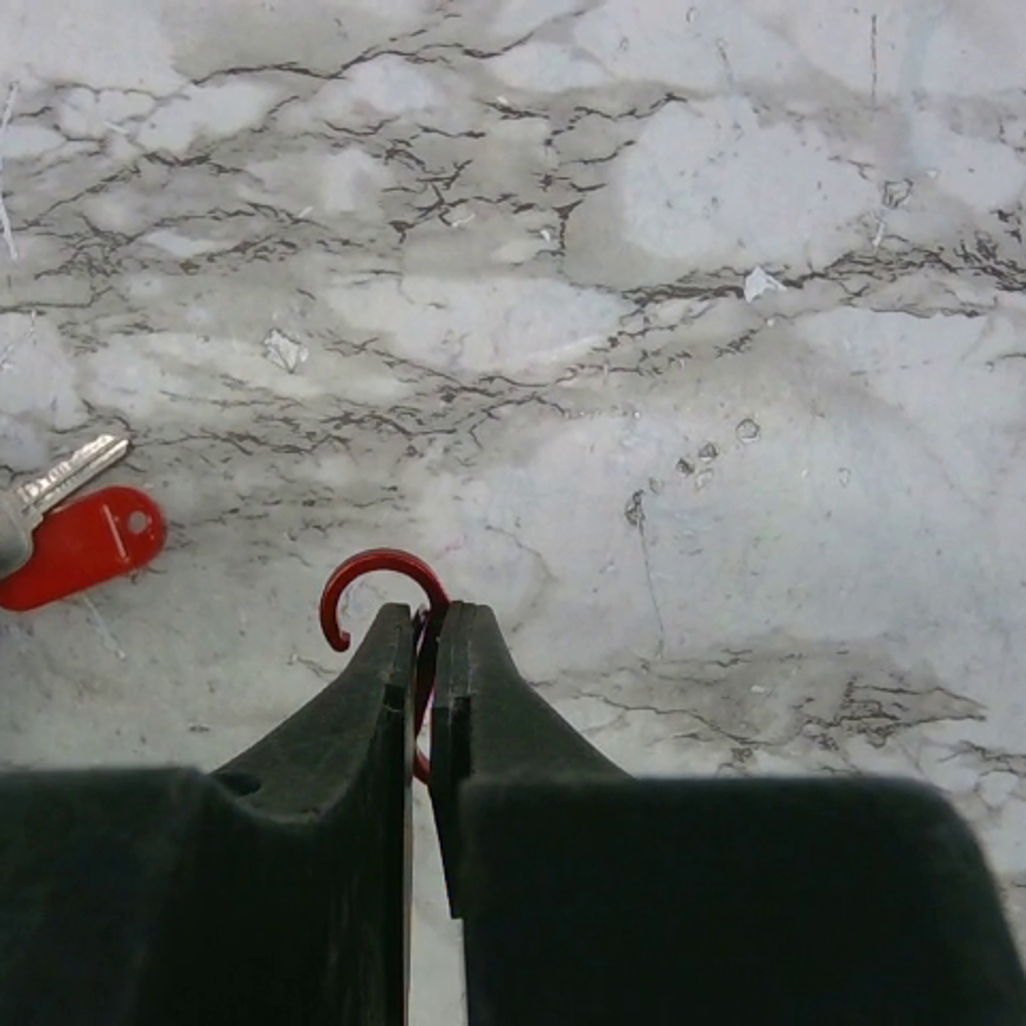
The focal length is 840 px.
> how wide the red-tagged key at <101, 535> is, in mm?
About 21 mm.
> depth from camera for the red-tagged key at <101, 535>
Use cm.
About 21.3 cm.
